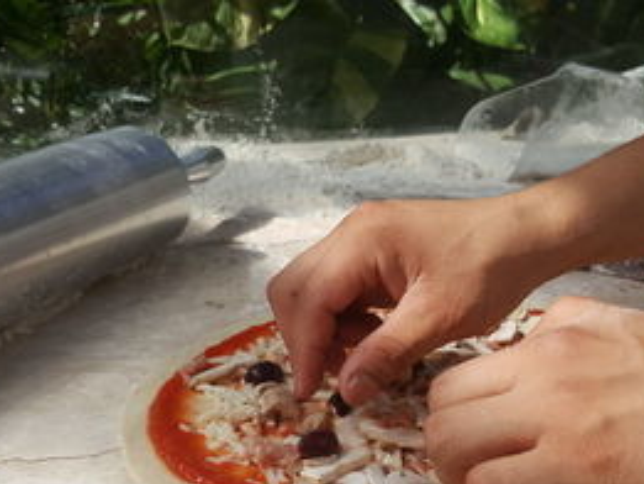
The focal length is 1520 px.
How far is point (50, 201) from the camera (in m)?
0.881
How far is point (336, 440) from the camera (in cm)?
71.8
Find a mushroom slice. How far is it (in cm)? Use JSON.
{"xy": [334, 465], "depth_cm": 70.2}
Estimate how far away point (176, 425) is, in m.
0.753
